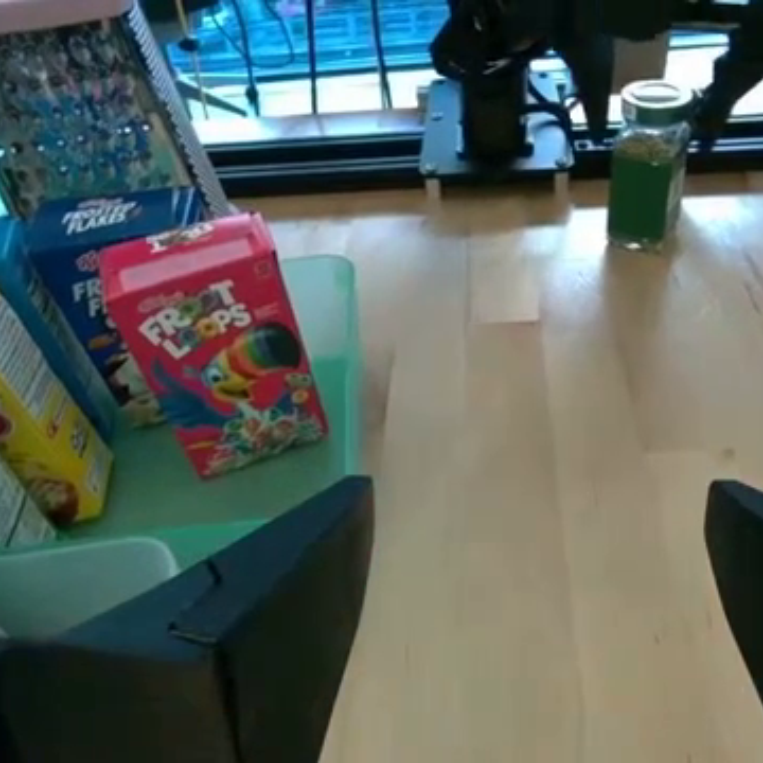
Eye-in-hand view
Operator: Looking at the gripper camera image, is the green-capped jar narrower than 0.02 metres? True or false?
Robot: false
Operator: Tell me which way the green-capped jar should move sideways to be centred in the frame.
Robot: left
